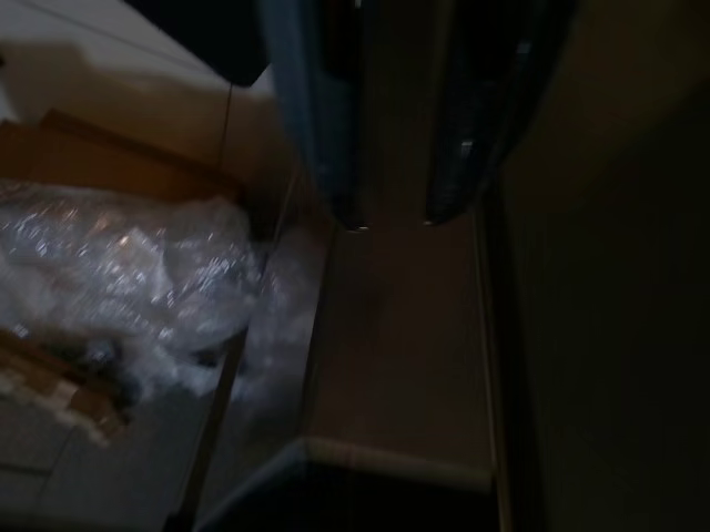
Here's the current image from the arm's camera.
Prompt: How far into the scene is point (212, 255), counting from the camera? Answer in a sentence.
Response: The estimated depth of point (212, 255) from the camera is 80.0 centimetres.

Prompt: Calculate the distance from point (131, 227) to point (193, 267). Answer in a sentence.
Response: The segment joining point (131, 227) and point (193, 267) has a length of 12.9 centimetres.

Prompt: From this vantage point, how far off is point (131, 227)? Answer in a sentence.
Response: Measured from the camera, point (131, 227) is 78.4 centimetres away.

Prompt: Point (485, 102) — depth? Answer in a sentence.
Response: The distance from the camera to point (485, 102) is 6.7 centimetres.

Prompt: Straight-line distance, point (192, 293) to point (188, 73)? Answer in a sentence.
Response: distance from point (192, 293) to point (188, 73) is roughly 45.3 centimetres

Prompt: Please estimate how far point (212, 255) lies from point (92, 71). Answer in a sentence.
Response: The direct distance between point (212, 255) and point (92, 71) works out to 50.6 centimetres.

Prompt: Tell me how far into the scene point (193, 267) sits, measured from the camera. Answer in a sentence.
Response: The camera sees point (193, 267) at a depth of 79.9 centimetres.

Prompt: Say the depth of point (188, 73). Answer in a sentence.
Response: Looking through the camera, point (188, 73) is about 89.2 centimetres away.

